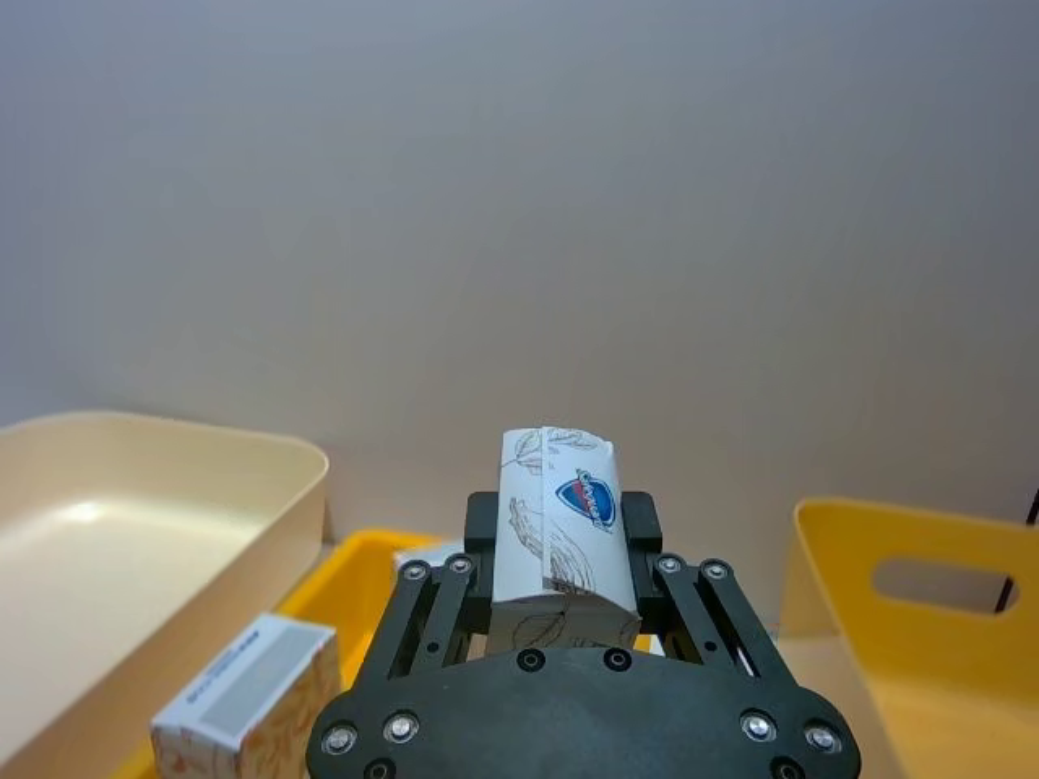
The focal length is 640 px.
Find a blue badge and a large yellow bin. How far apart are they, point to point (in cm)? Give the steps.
Blue badge: pixel (590, 495), depth ≈ 16.3 cm
Large yellow bin: pixel (932, 685), depth ≈ 38.9 cm
Gap across the image ≈ 28.2 cm
Depth gap = 38.9 − 16.3 = 22.6 cm
Straight-line distance = √(gap across the image² + depth gap²) = √(28.2² + 22.6²) = 36.1 cm
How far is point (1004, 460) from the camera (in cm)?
36.9
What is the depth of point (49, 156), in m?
0.465
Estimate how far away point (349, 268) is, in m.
0.432
